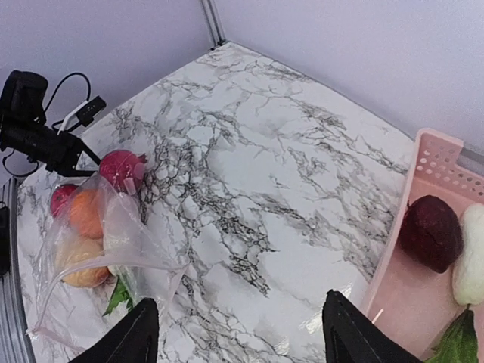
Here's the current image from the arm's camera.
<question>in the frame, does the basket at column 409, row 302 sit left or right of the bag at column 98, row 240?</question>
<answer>Right</answer>
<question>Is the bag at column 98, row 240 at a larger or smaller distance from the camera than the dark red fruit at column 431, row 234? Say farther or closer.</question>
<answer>Farther</answer>
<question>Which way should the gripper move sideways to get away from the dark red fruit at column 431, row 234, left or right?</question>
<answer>Left</answer>
